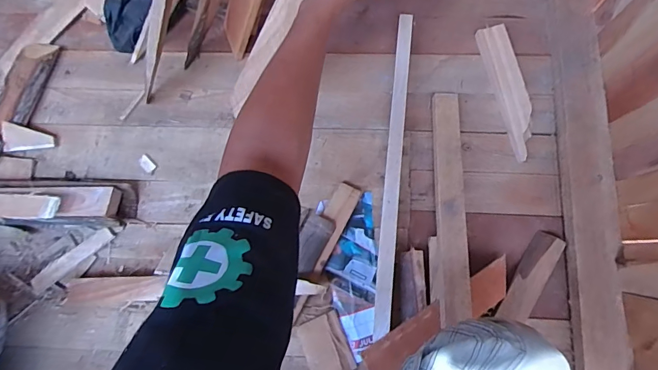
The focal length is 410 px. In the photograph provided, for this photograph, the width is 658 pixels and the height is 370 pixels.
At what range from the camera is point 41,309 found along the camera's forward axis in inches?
35.62

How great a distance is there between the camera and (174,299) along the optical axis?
26.7 cm

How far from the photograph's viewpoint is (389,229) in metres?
0.784

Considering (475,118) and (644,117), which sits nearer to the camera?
(644,117)

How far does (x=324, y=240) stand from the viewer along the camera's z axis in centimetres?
82.4

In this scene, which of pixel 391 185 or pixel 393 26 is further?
pixel 393 26

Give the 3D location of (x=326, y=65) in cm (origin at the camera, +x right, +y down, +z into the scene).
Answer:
(-0.1, -26.4, 88.7)

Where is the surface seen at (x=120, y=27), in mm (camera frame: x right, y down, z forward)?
(-457, -353, 934)

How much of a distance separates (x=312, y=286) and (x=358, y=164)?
0.267 metres

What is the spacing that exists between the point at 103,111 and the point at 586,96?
105.9cm

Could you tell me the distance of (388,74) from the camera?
0.888 metres

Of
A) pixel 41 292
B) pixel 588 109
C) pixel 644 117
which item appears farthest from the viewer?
pixel 41 292

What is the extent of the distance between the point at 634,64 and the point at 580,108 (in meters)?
0.126

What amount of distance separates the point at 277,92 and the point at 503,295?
600mm

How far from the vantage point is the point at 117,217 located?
881 millimetres

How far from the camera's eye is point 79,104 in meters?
0.989

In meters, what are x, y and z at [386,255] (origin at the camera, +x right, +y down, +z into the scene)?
(0.113, 0.132, 0.780)

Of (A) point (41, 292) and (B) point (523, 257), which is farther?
(A) point (41, 292)

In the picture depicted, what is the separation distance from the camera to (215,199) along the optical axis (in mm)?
366

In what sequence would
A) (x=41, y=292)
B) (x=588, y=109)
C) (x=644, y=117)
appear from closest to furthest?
(x=644, y=117)
(x=588, y=109)
(x=41, y=292)

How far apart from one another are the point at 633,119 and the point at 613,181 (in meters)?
0.122

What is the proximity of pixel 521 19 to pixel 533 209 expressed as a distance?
0.435m

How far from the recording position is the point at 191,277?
0.285 metres
